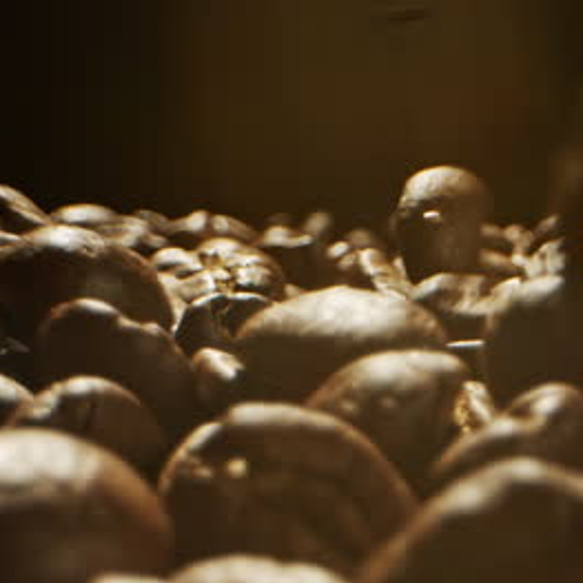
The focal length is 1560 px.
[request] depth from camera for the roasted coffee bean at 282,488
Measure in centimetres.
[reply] approximately 6.5 cm
